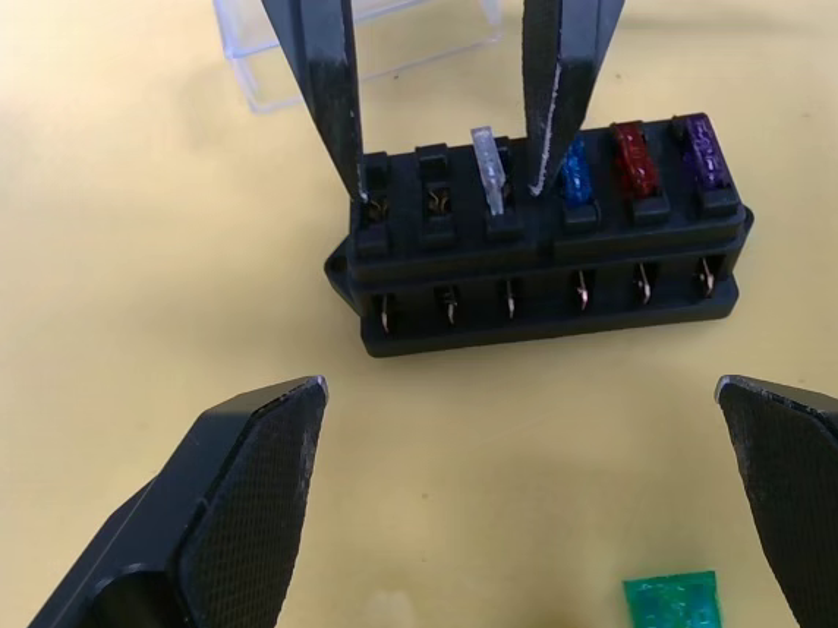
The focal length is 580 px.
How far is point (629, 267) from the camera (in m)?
0.135
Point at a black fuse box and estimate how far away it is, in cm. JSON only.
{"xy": [437, 271], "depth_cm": 13.3}
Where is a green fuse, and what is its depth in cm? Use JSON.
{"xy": [676, 608], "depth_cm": 11.4}
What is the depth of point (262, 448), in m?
0.073
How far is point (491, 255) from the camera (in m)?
0.130
